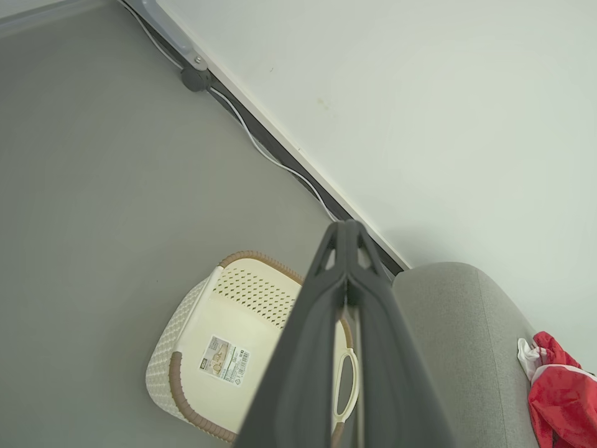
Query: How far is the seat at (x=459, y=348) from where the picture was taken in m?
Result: 0.504 meters
